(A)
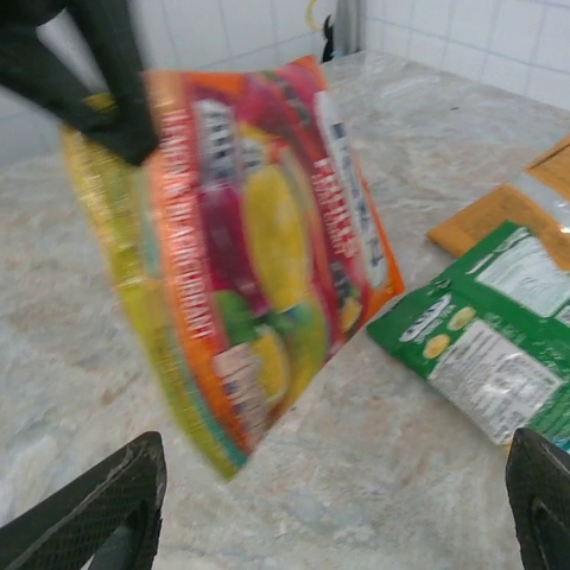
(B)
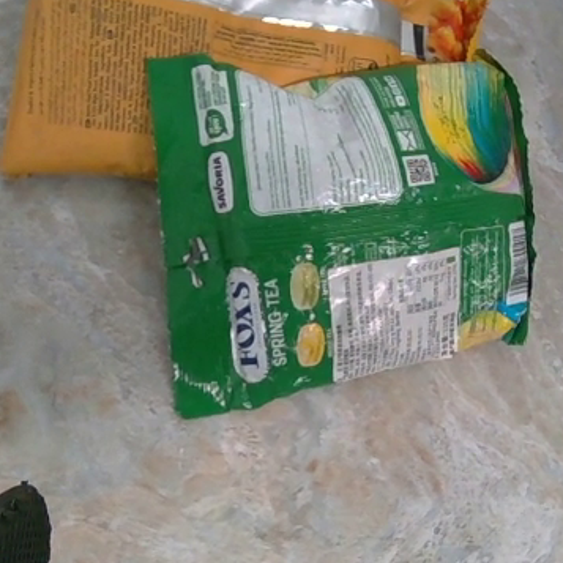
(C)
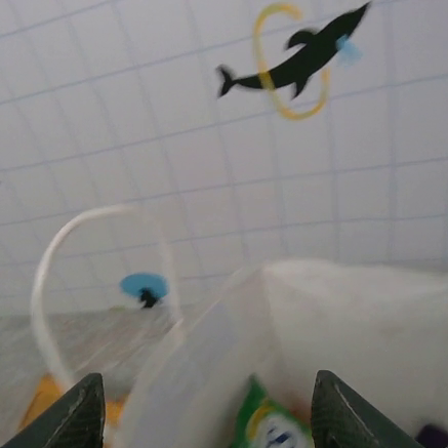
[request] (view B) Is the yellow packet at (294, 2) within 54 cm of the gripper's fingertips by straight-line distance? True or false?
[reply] True
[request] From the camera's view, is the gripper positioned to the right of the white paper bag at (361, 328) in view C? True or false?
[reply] False
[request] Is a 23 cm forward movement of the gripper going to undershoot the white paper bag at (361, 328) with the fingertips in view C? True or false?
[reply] False
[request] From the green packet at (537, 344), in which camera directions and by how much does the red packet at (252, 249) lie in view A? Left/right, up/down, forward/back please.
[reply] Left: 14.4 cm, up: 4.6 cm, back: 10.7 cm
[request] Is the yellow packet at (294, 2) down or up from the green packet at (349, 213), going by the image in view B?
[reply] Up
